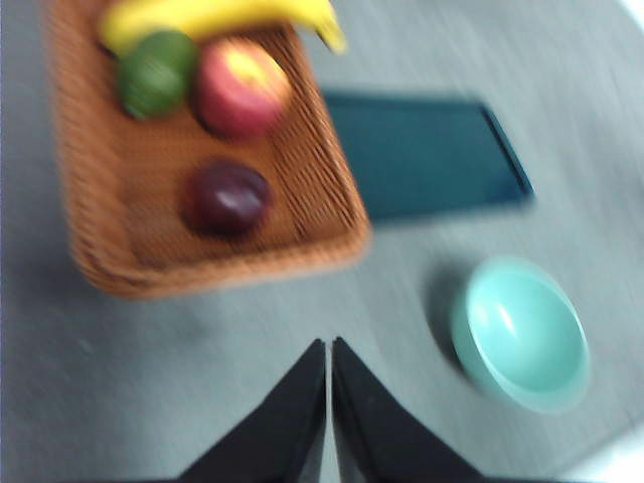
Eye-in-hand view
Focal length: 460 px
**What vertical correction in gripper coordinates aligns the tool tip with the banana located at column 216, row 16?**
Up by 113 millimetres.

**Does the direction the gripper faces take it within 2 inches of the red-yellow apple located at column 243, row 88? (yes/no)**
No.

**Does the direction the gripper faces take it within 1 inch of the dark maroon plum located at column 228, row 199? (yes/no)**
No.

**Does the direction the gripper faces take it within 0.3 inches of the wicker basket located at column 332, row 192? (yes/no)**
No.

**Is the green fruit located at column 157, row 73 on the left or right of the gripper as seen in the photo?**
Left.

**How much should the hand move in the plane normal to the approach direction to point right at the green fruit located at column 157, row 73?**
Left by 128 millimetres, then up by 69 millimetres.

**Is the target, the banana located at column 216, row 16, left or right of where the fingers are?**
Left.

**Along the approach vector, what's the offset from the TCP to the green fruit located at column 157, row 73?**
Around 256 millimetres.

